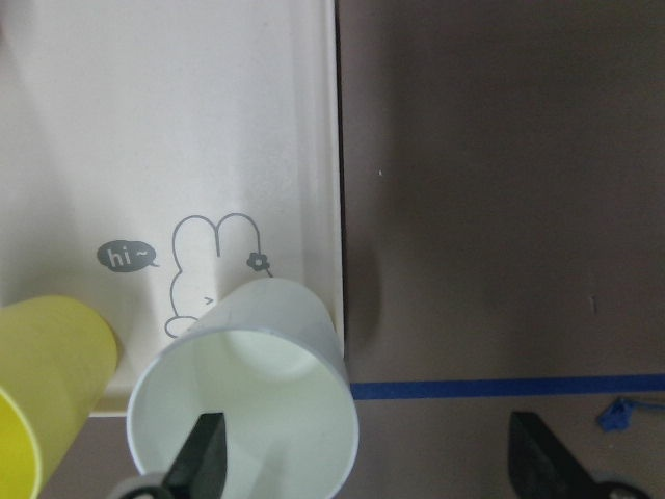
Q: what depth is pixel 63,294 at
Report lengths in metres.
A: 0.237 m
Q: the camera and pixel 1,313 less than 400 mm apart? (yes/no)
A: yes
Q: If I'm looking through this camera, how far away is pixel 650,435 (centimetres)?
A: 25.4 cm
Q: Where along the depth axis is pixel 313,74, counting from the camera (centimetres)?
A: 20.7 cm
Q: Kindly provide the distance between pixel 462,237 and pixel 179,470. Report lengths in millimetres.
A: 161 mm
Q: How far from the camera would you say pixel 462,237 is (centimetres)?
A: 22.8 cm
